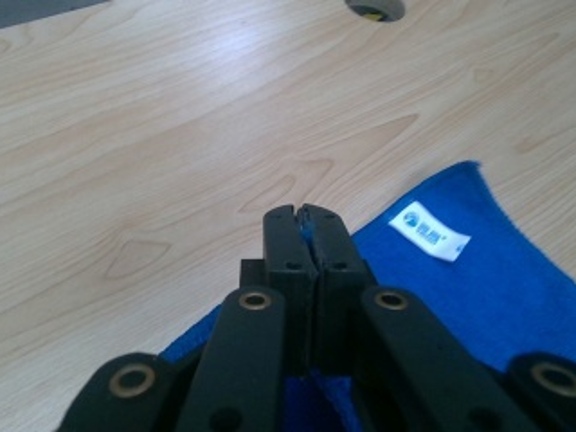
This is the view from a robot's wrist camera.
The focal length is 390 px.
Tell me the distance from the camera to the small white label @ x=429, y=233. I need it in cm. 19.9
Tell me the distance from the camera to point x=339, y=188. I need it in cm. 21.0
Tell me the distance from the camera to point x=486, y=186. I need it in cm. 22.6
